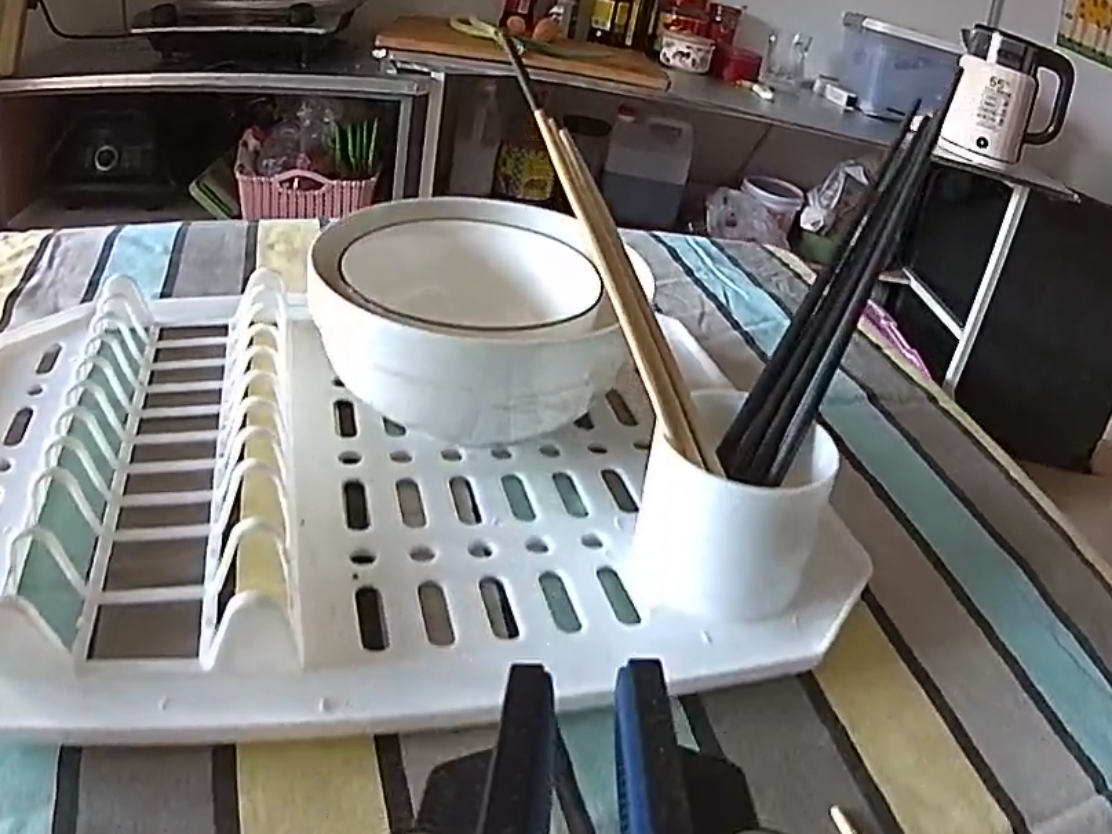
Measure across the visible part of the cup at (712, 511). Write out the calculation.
True size ≈ 6.5 cm
Opposite edges: (642, 496), (818, 536)
Size in the image = √((818 - 642)² + (536 - 496)²) = 180 px
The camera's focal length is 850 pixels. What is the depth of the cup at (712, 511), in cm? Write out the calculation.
Depth = focal length · true size / size in the image = 850 · 6.5 / 180 = 30.7 cm
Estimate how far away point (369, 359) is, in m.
0.323
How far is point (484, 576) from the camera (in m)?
0.311
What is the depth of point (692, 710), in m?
0.281
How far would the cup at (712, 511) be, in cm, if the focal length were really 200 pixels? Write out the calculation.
Depth = focal length · true size / size in the image = 200 · 6.5 / 180 = 7.2 cm
